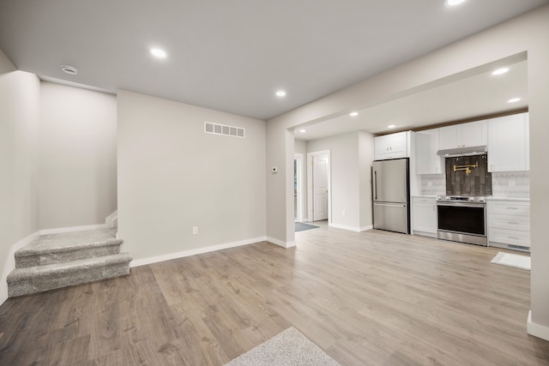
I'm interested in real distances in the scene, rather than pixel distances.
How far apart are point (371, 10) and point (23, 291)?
175 inches

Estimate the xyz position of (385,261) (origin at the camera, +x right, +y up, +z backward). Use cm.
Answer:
(174, -123, -341)

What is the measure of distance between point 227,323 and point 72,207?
3580 mm

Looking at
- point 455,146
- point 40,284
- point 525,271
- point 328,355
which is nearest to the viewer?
point 328,355

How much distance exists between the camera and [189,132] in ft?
12.4

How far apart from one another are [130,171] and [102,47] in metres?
1.63

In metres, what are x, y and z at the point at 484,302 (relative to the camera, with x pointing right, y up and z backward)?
(2.14, -1.22, -2.23)

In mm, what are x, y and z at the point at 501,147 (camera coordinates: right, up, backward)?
(4382, 679, -4219)

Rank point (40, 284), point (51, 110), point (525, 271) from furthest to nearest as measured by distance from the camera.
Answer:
point (51, 110) > point (525, 271) > point (40, 284)

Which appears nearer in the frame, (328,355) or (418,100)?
(328,355)

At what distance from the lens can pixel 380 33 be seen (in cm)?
201

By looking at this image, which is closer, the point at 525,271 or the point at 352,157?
the point at 525,271

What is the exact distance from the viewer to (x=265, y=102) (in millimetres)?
3695

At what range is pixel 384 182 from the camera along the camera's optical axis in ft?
18.5

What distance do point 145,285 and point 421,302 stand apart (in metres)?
3.11

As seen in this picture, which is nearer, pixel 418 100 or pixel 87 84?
pixel 87 84

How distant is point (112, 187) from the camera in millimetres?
4051

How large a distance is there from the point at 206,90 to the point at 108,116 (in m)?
2.18

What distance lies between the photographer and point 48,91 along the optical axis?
353cm

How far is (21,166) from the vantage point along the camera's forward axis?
2795mm

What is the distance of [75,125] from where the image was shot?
371 centimetres

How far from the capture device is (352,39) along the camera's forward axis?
2094mm

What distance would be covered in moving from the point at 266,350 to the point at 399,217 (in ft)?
16.2
